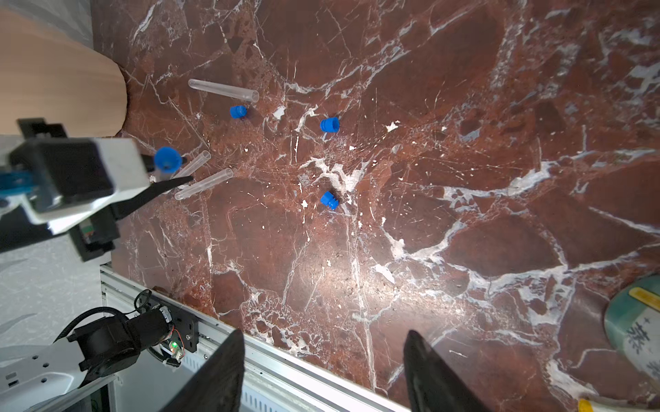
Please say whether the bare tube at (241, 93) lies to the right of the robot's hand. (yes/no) No
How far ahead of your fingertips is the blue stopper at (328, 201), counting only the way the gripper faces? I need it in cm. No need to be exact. 20cm.
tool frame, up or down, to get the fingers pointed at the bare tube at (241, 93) In gripper coordinates, the vertical direction toward the bare tube at (241, 93) is up.
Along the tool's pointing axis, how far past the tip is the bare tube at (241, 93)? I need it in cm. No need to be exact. About 31cm along the axis.
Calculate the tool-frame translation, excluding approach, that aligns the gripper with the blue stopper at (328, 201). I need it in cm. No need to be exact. It's 1cm right and 3cm down in the gripper's frame.
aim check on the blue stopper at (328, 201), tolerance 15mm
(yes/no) No
